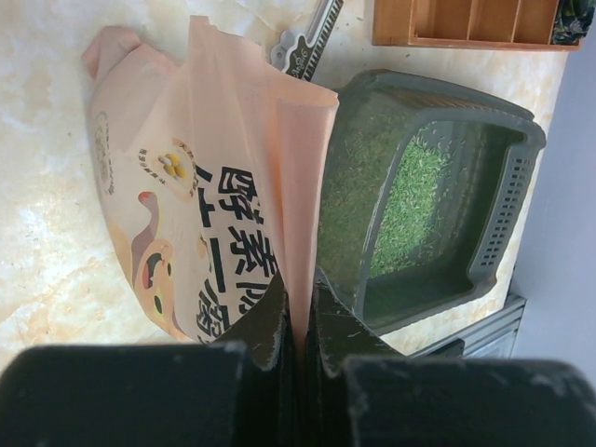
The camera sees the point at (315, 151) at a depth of 100 millimeters.
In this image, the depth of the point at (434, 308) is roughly 476 millimeters.
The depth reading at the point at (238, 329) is 88 millimeters.
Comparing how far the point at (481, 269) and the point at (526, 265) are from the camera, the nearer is the point at (481, 269).
